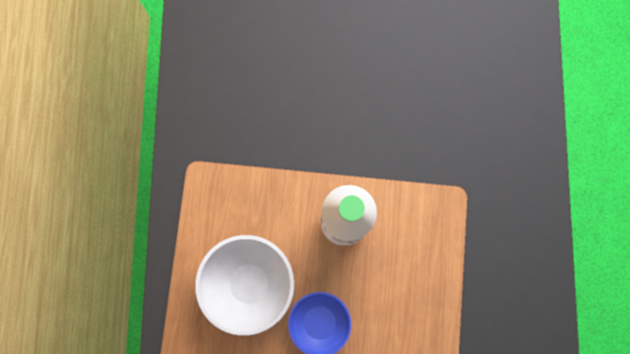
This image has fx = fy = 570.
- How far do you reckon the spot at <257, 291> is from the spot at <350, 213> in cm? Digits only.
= 23.5
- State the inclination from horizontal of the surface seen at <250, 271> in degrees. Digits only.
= 0
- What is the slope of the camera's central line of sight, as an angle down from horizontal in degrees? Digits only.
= 80
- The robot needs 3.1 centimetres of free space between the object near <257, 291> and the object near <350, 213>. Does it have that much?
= Yes.
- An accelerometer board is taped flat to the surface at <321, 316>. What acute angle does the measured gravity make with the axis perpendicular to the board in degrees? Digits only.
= 0
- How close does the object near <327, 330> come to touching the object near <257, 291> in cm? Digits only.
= 1.0
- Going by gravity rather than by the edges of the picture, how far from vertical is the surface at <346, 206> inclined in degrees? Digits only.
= 90
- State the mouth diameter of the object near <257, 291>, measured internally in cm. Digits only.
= 12.3
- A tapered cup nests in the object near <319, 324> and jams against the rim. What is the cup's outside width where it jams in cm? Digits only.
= 8.1
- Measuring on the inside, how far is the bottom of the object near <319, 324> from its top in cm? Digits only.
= 2.0
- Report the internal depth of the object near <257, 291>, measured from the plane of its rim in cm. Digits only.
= 4.8
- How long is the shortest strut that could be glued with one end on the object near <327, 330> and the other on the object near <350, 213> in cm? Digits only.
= 7.0
